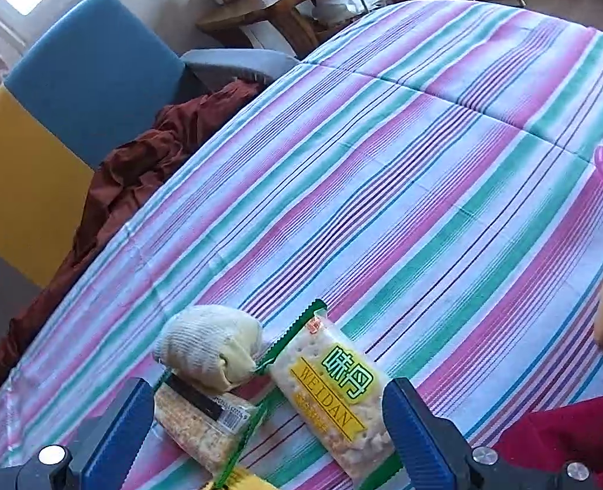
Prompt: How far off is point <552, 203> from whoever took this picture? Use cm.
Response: about 19.3 cm

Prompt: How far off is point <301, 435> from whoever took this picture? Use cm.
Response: about 18.9 cm

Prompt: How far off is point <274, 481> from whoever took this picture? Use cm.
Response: about 17.8 cm

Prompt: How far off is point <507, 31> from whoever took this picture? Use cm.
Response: about 31.1 cm

